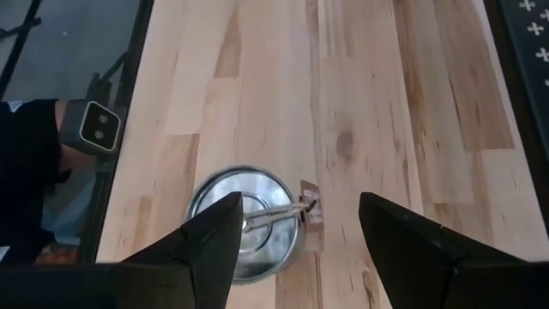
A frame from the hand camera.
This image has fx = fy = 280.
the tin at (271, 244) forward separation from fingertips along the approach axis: 45 mm.
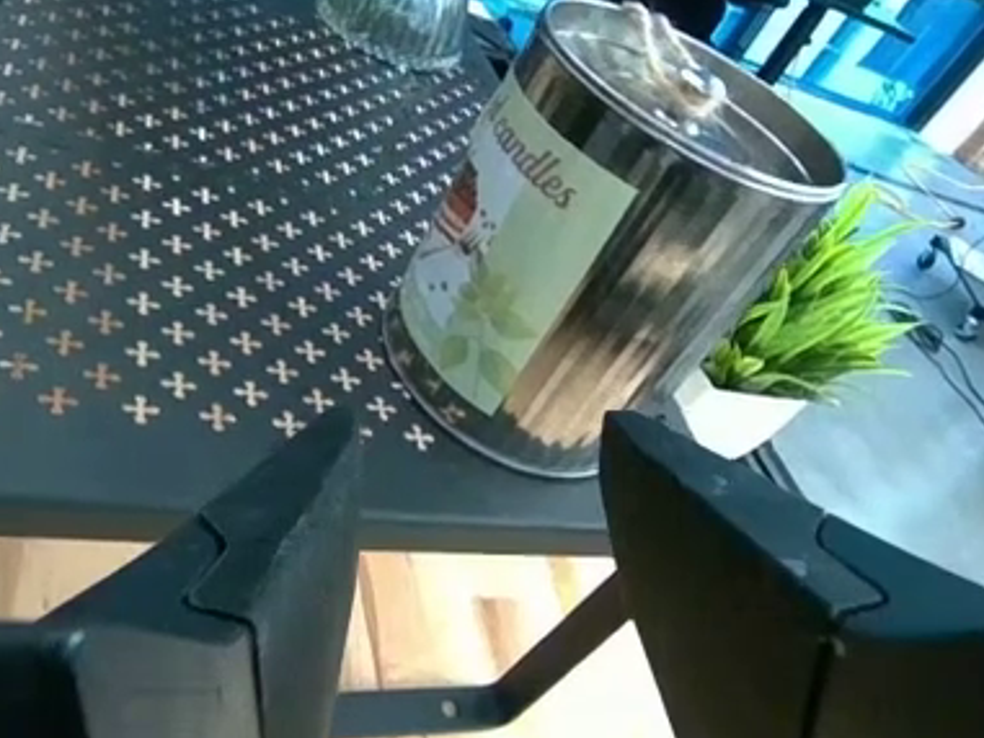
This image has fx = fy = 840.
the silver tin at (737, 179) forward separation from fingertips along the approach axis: 57 mm.
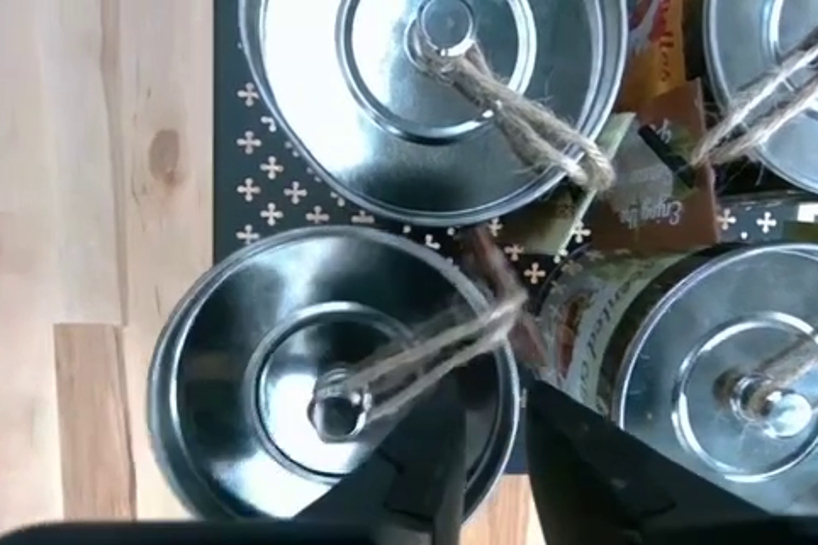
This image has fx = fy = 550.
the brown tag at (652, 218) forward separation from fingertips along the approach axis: 43 mm.
